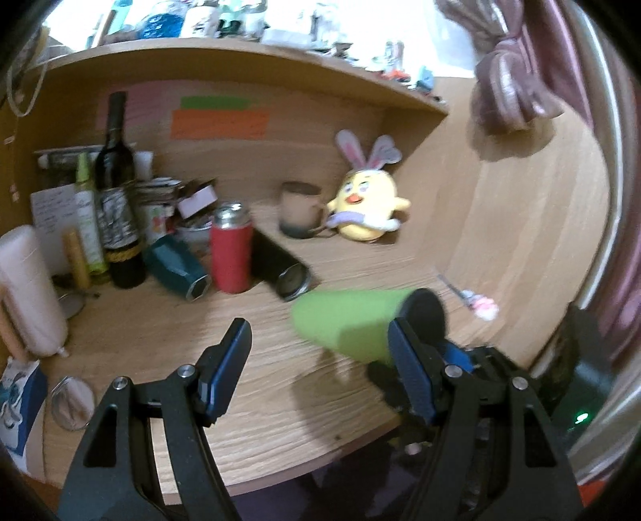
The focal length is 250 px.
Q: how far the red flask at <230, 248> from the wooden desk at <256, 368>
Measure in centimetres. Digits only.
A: 15.9
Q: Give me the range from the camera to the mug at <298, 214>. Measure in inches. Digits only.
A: 20.8
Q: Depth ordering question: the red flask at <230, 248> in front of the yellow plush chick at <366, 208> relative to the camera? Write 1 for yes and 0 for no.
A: 1
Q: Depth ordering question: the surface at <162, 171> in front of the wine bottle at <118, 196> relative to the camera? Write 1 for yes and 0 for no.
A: 0
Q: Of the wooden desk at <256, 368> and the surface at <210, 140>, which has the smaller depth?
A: wooden desk at <256, 368>
